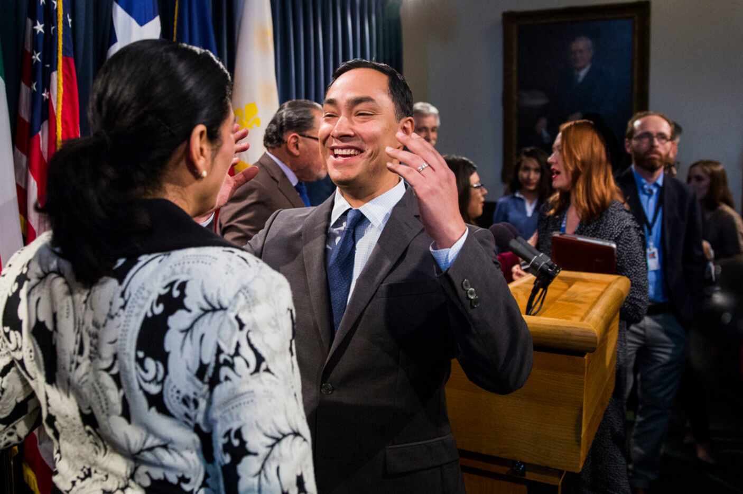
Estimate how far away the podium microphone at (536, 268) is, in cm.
194.9
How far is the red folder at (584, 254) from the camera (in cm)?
262.7
